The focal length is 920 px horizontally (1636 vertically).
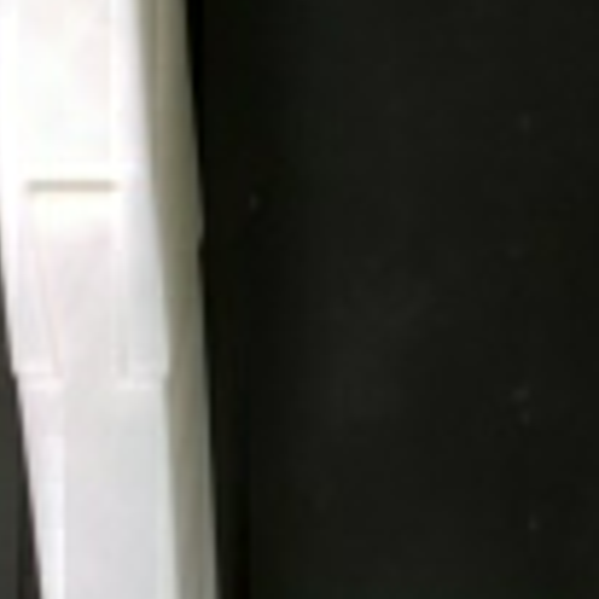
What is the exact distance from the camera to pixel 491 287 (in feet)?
0.51

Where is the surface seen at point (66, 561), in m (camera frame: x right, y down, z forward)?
(-0.034, 0.022, 0.137)

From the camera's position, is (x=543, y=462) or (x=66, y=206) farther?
(x=543, y=462)

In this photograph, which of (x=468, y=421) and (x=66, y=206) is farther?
(x=468, y=421)

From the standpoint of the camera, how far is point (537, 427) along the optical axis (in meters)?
0.16

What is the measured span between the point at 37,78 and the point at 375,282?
0.06 m

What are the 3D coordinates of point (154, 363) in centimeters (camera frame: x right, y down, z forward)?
(-2.0, 0.5, 12.9)

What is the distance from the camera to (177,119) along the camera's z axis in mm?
139

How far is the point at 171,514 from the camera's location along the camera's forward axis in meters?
0.13

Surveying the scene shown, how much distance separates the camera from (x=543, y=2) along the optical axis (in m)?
0.14

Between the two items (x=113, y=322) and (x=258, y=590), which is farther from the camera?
(x=258, y=590)

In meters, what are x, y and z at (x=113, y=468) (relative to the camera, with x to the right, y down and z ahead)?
(-0.027, 0.014, 0.133)

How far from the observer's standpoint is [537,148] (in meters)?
0.15

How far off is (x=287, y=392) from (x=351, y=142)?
0.03 m

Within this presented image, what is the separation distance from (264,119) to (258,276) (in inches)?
0.62

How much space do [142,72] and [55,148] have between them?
0.01 m

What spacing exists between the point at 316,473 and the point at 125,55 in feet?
0.21

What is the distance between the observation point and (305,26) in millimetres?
147

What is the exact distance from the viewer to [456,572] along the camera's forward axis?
0.17 metres

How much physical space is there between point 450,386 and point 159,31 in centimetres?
6.2

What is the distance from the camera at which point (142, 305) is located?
0.417 ft
